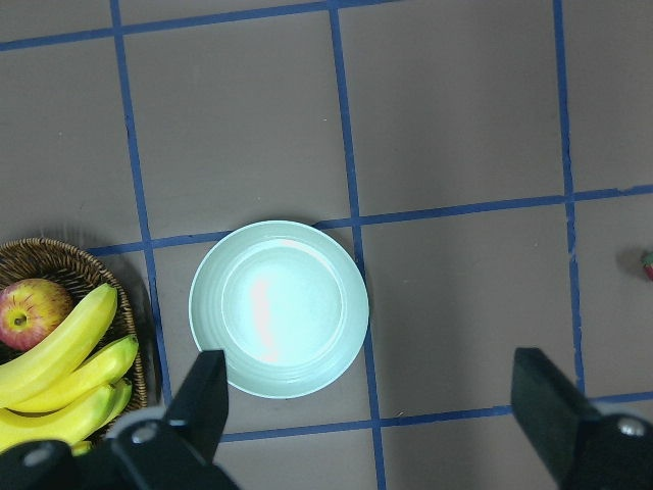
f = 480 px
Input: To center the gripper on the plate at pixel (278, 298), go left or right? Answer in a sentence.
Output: With respect to the fingers, the plate at pixel (278, 298) is located on the left.
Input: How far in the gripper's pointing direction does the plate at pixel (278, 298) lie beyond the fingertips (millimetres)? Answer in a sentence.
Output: In the pointing direction, the distance still to close between the jaws and the plate at pixel (278, 298) is 361 mm.
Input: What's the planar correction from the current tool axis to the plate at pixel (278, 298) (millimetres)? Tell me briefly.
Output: Shift 83 mm left and 100 mm down.
